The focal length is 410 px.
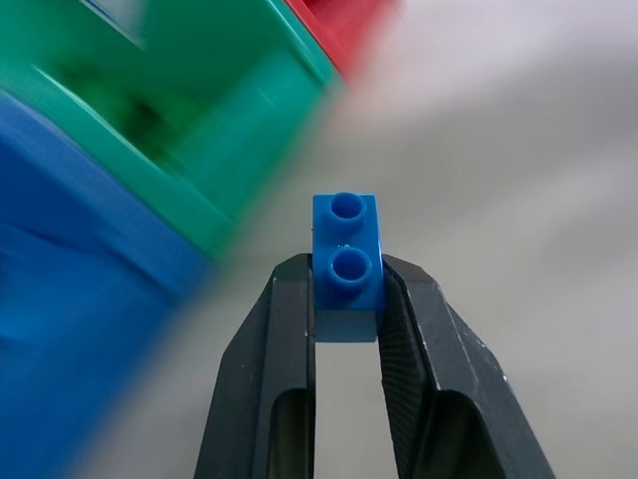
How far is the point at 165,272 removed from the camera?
12.0cm

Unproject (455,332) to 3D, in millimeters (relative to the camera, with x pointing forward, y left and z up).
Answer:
(67, -23, -15)

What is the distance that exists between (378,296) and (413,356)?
2.1 centimetres

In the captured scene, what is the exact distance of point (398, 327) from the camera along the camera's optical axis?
7.3 cm

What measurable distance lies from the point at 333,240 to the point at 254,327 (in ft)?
0.099

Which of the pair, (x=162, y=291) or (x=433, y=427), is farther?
(x=162, y=291)

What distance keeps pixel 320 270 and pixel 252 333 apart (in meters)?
0.024

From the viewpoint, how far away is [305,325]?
0.220 ft

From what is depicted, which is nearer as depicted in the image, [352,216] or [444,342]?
[444,342]

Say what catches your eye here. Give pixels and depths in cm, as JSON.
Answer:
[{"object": "small blue block", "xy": [345, 263], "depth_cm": 8.6}]

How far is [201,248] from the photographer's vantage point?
12.9 cm

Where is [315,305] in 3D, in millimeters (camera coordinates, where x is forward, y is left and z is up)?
(84, 1, -14)

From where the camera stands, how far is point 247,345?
2.63 inches

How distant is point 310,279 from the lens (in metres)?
0.082

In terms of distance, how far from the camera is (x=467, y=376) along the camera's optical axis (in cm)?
6.0

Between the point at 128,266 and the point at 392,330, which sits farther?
the point at 128,266

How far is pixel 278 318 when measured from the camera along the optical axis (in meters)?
0.069
